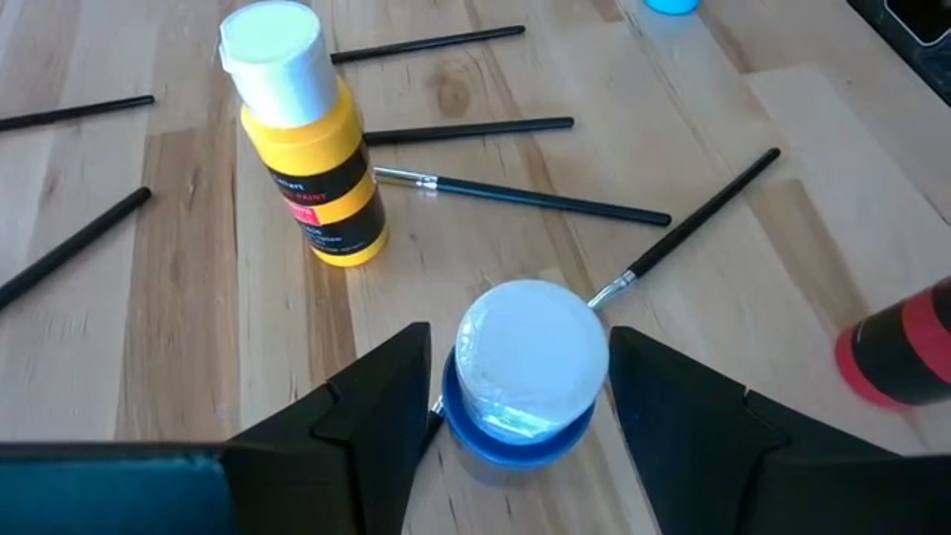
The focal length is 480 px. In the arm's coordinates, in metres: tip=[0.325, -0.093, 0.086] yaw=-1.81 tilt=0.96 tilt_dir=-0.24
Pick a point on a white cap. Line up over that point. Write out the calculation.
White cap: pixel (528, 364)
Spot straight below the gripper: (523, 355)
Error right in the picture ~ -0.002 m
Error up in the picture ~ -0.014 m
Picture right, in the arm's axes = (cos(yaw), sin(yaw)) = (cos(-1.81), sin(-1.81)) = (-0.237, -0.972)
Picture up, in the arm's axes = (-sin(yaw), cos(yaw)) = (0.972, -0.237)
Move = error right * picture right + error up * picture up = -0.002 * (-0.237, -0.972) + (-0.014) * (0.972, -0.237) = (-0.013, 0.005) m
New position = tip + move = (0.325, -0.093) + (-0.013, 0.005) = (0.312, -0.088) m
Length of the move = sqrt((-0.013)**2 + 0.005**2) = 0.014 m
Lined up to begin with (within 0.02 m)? 0.014 < 0.02, so yes
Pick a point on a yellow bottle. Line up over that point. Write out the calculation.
Yellow bottle: pixel (305, 149)
Spot straight below the gripper: (523, 355)
Error right in the picture ~ -0.060 m
Error up in the picture ~ 0.061 m
Picture right, in the arm's axes = (cos(yaw), sin(yaw)) = (cos(-1.81), sin(-1.81)) = (-0.237, -0.972)
Picture up, in the arm's axes = (-sin(yaw), cos(yaw)) = (0.972, -0.237)
Move = error right * picture right + error up * picture up = -0.060 * (-0.237, -0.972) + 0.061 * (0.972, -0.237) = (0.074, 0.044) m
New position = tip + move = (0.325, -0.093) + (0.074, 0.044) = (0.399, -0.049) m
Length of the move = sqrt(0.074**2 + 0.044**2) = 0.086 m
Lined up to begin with (within 0.02 m)? 0.086 >= 0.02, so no
